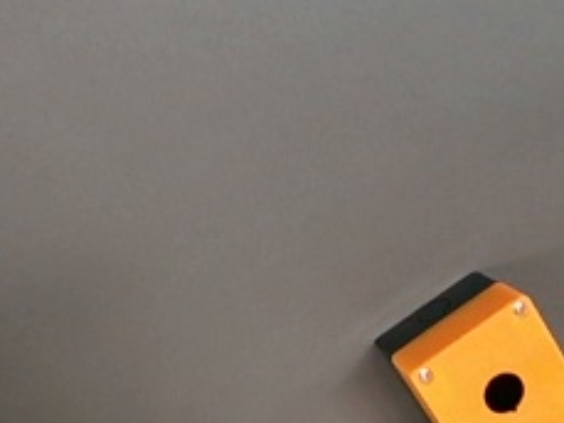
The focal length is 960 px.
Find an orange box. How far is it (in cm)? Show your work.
Location: (476, 352)
Endpoints: (429, 415), (550, 331)
Size in the image = √((550 − 429)² + (415 − 331)²) = 147 px
Real size ≈ 7.4 cm
Depth = focal length × real size ÷ size in the image = 960 × 7.4 ÷ 147 = 48.3 cm
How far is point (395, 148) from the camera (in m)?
0.51
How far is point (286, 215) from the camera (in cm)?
50.4
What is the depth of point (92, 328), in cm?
50.2
